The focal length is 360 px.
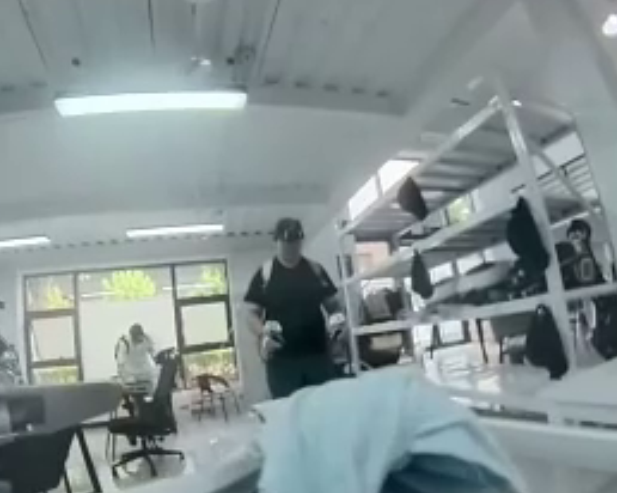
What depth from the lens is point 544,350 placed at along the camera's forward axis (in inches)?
44.65

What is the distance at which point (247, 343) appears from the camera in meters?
5.457

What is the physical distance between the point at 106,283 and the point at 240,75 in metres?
4.009

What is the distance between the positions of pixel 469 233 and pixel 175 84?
7.325 feet

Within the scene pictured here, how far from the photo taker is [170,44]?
6.967 feet

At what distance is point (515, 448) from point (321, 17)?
2.459 m

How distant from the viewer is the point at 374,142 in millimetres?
3584

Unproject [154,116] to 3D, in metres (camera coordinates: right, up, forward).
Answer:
(-1.263, 1.079, 2.803)

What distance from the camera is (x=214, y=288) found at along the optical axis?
5.571m

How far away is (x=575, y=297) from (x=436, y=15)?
78.30 inches

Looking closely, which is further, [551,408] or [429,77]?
[429,77]

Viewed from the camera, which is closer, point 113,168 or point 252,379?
point 113,168

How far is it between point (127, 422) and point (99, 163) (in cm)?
244.0

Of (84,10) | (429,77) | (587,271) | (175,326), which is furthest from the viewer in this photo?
(175,326)

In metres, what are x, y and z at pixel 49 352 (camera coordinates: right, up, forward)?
(-3.868, -1.491, 4.596)

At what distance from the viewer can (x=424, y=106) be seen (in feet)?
8.965

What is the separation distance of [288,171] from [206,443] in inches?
127.19

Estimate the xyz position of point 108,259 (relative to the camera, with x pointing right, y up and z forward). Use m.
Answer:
(-3.070, -0.160, 5.199)

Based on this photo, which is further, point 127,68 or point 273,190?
point 273,190

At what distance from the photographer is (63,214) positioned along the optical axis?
12.174ft

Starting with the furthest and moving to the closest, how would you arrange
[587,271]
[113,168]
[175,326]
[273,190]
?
[175,326], [273,190], [113,168], [587,271]

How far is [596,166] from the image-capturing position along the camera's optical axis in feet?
4.456

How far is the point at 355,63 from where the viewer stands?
2.562m
